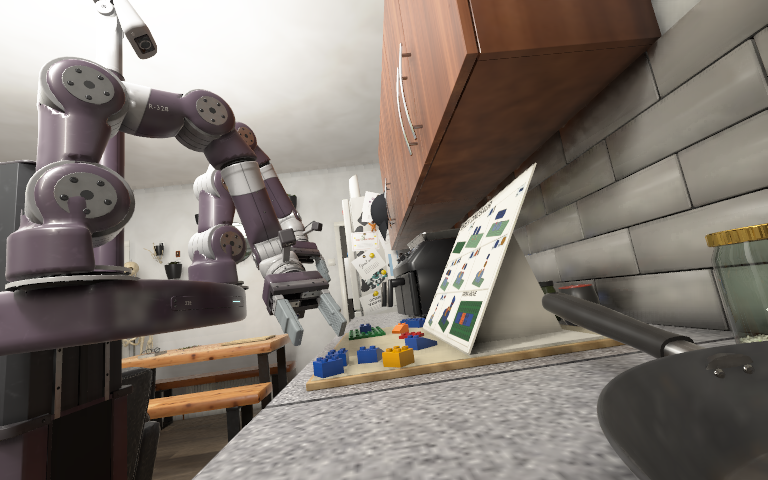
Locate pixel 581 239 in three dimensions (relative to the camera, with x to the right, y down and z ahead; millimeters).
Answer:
(438, -1, 740)

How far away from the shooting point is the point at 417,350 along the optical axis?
1.850ft

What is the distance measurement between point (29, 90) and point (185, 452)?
289.9 cm

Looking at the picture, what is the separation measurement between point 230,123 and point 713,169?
29.28 inches

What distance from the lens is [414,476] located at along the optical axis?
198 mm

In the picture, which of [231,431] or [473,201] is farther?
[231,431]

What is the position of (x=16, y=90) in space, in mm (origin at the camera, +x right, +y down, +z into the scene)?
(-2501, -1017, 2271)

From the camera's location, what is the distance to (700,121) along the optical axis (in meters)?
0.456

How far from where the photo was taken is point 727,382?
189mm

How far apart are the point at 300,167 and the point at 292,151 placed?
0.450m

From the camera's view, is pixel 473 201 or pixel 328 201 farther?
pixel 328 201

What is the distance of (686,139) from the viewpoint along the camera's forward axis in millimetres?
479

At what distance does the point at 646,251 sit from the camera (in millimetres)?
570

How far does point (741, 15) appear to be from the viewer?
0.395 meters

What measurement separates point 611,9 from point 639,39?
6.2 cm

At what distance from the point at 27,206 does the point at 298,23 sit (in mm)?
2082

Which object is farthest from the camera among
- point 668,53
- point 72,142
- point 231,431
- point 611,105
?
point 231,431

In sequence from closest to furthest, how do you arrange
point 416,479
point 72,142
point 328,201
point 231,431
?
point 416,479
point 72,142
point 231,431
point 328,201

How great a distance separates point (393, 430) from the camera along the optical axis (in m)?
0.271

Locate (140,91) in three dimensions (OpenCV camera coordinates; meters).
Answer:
(-0.371, -0.226, 0.509)

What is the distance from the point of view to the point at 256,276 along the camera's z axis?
13.056 ft

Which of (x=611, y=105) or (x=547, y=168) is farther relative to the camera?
(x=547, y=168)

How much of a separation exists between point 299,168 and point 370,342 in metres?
3.705
